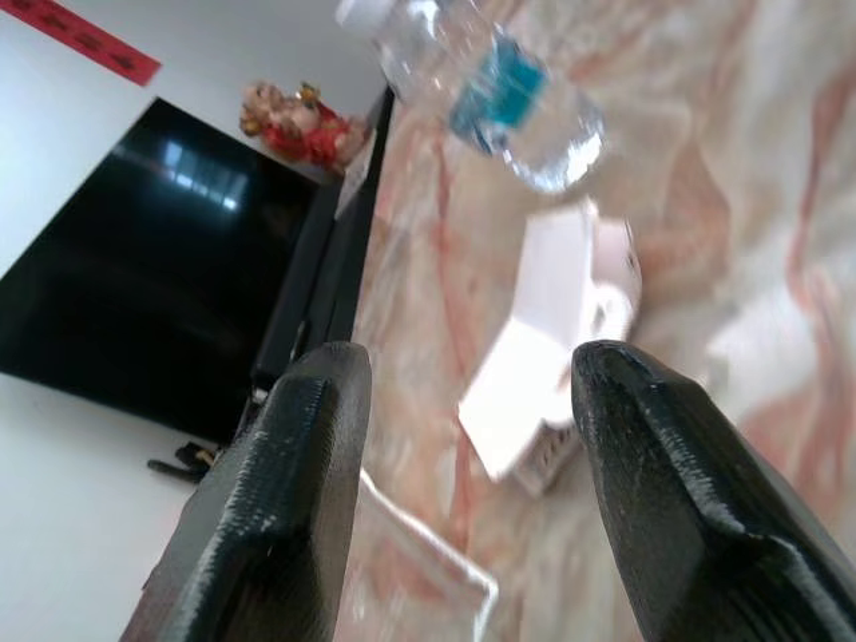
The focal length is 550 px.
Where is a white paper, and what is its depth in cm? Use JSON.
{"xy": [555, 355], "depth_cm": 21.1}
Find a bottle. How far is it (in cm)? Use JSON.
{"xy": [488, 87], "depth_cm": 24.6}
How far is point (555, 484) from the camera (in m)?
0.21
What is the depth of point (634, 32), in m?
0.30
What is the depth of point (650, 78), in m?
0.27
